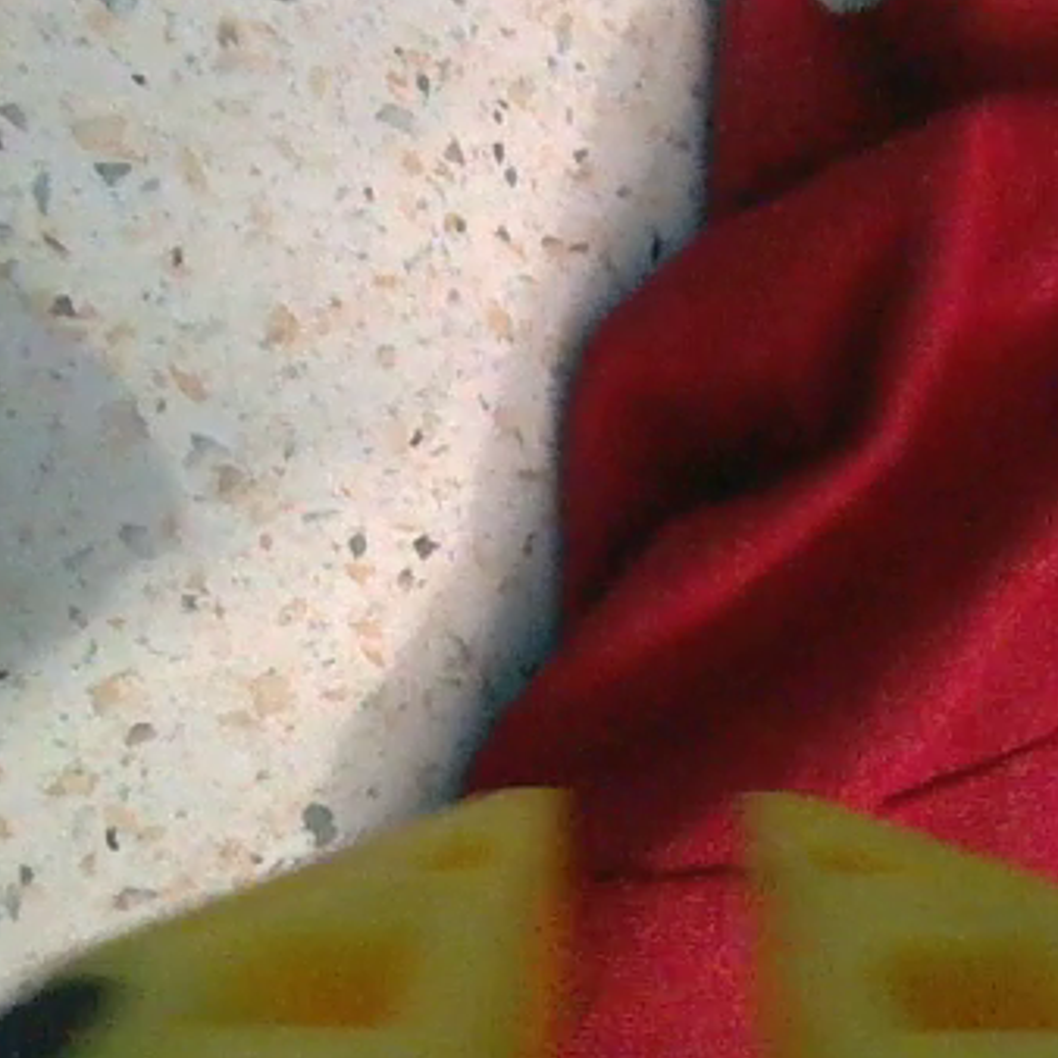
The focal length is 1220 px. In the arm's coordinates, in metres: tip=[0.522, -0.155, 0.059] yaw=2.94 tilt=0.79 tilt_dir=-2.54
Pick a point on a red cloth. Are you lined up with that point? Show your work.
Red cloth: at (968, 539)
Spot straight below the gripper: (418, 758)
Error right in the image ≈ 0.052 m
Error up in the image ≈ 0.023 m
Image right, in the arm's axes = (cos(yaw), sin(yaw)) = (cos(2.94), sin(2.94)) = (-0.980, 0.200)
Image up, in the arm's axes = (-sin(yaw), cos(yaw)) = (-0.200, -0.980)
Move = error right × image right + error up × image up = 0.052 × (-0.980, 0.200) + 0.023 × (-0.200, -0.980) = (-0.056, -0.012) m
New position = tip + move = (0.522, -0.155) + (-0.056, -0.012) = (0.466, -0.167) m
Length of the move = √((-0.056)² + (-0.012)²) = 0.057 m
Lined up (within 0.02 m)? 0.057 ≥ 0.02, so no
